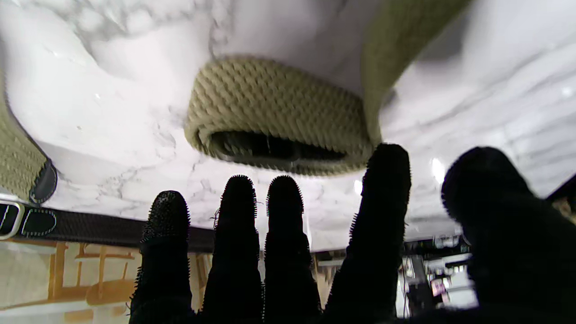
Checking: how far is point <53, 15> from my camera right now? 3.5 in from the camera.
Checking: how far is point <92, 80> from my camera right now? 4.7 in from the camera.
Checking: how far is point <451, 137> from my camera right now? 7.6 in from the camera.
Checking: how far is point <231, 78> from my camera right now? 4.3 in from the camera.
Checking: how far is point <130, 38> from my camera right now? 3.9 in from the camera.
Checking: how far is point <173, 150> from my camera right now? 7.3 in from the camera.
